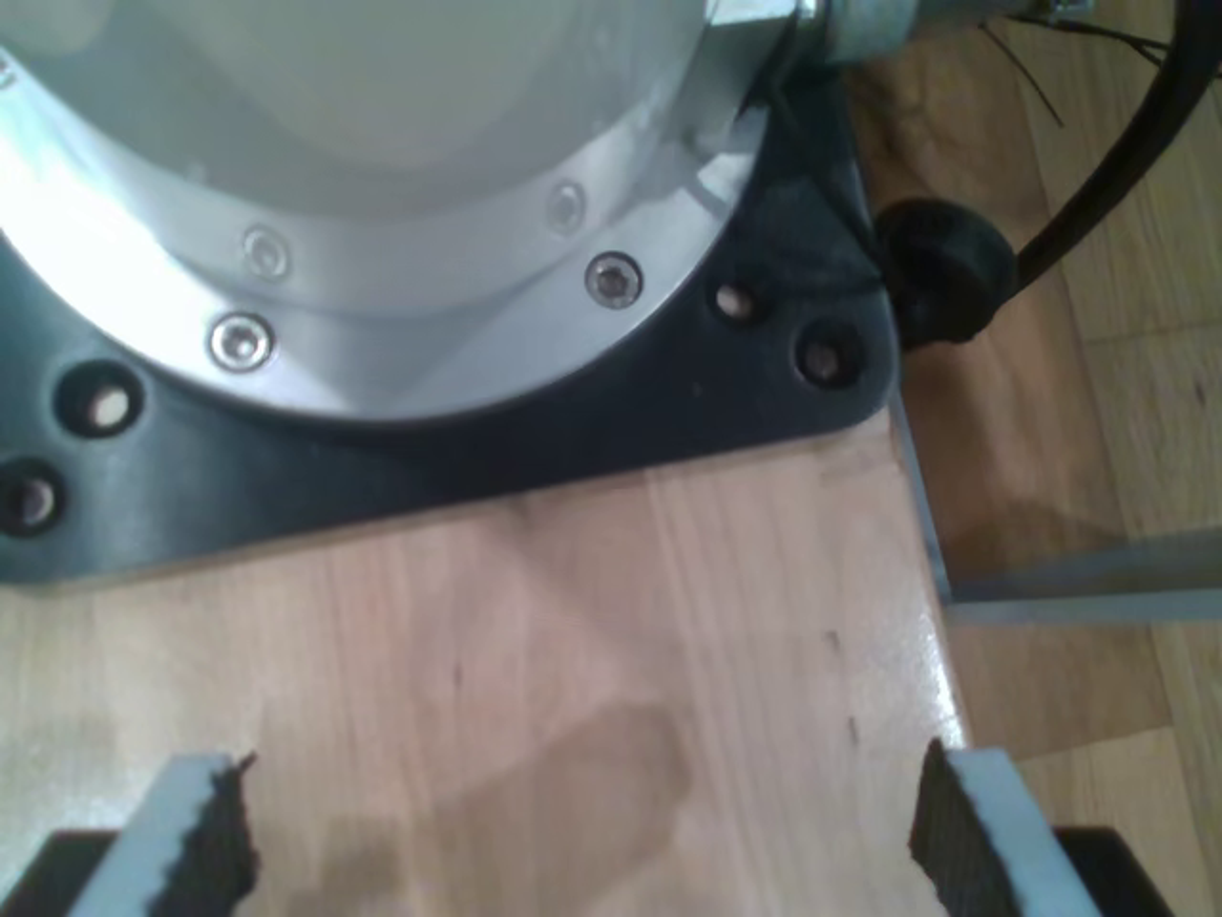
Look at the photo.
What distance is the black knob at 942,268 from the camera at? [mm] approx. 189 mm
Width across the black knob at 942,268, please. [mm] approx. 20 mm
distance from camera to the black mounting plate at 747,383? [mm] approx. 188 mm
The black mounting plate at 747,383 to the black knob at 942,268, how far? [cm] approx. 4 cm
